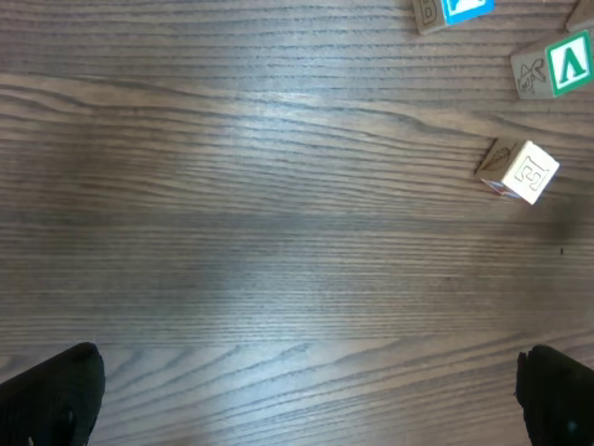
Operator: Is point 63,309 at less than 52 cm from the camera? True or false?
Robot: true
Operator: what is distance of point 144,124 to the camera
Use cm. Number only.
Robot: 22.5
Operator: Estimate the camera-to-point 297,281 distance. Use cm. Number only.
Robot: 26.7
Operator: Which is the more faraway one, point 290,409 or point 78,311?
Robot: point 290,409
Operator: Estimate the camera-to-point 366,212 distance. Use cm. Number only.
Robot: 26.3
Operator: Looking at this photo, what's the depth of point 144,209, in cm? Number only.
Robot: 23.7
